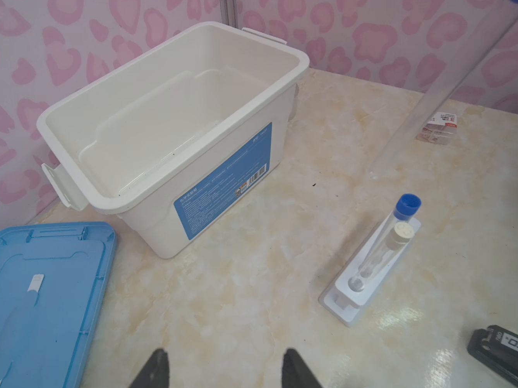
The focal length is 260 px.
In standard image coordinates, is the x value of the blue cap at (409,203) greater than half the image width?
yes

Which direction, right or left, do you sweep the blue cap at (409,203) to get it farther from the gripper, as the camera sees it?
right

